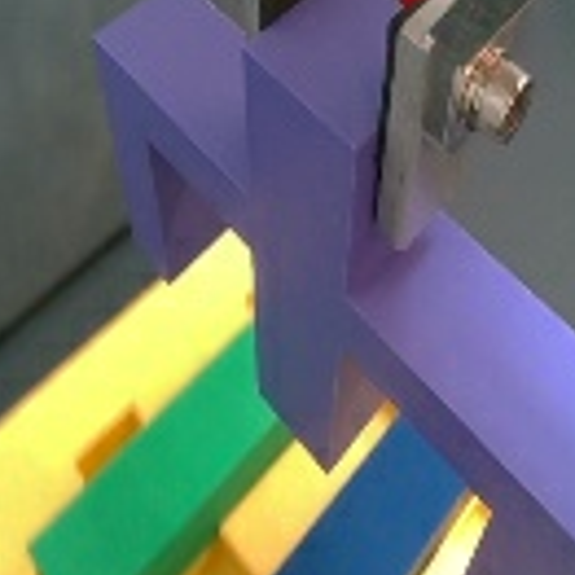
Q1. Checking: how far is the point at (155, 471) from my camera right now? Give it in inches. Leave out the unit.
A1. 11.2

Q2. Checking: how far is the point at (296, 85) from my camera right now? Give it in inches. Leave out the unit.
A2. 5.3

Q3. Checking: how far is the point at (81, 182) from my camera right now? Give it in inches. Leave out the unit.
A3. 16.6

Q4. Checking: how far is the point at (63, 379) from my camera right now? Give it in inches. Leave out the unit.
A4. 13.1

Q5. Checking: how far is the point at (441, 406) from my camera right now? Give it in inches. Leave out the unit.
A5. 5.7

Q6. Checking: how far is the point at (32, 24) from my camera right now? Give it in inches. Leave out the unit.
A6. 15.9

